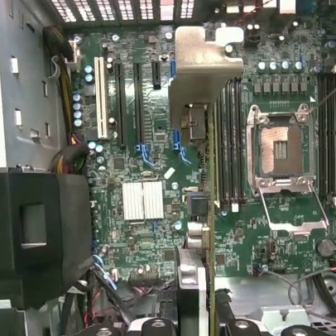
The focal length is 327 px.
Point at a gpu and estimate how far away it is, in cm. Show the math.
Location: (192, 290)
Edges: (178, 318), (207, 316)
Size in pixels = sqrt((207 - 178)**2 + (318 - 316)**2) = 29 px
True size ~ 1.2 cm
Depth = focal length * true size / size in pixels = 327 * 1.2 / 29 = 13.5 cm
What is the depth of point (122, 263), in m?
0.37
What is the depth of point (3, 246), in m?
0.22
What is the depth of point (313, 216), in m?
0.38
